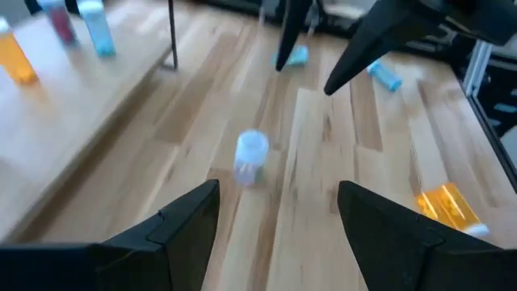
<question>So in this shot, is the orange bottle at (14,63) right or left of the blue bottle at (388,79)?</question>
<answer>left</answer>
<question>Should the gripper go up or down in the frame to approach the orange bottle at (14,63)?</question>
<answer>up</answer>
<question>Does a 30 centimetres forward stroke of the gripper carry the fingertips past the blue bottle at (388,79)? Yes or no?</question>
<answer>No</answer>
<question>With the orange bottle at (14,63) as the destination, does the blue bottle at (388,79) travel closer to the camera or farther from the camera?</question>
<answer>closer</answer>
